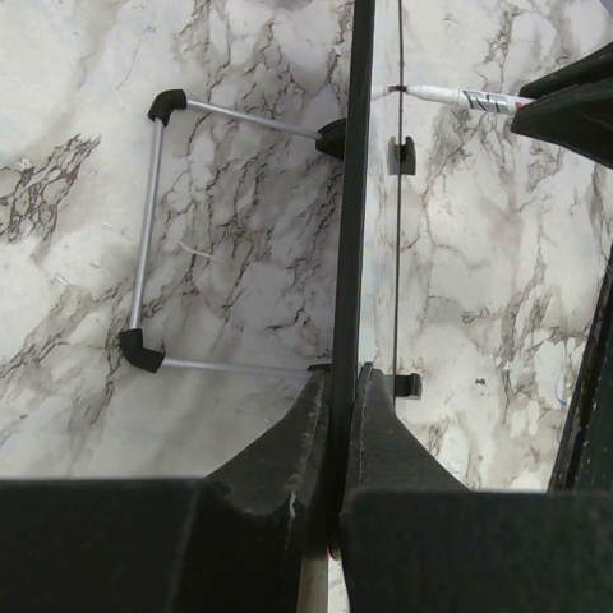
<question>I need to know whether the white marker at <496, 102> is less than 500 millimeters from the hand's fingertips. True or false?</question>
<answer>true</answer>
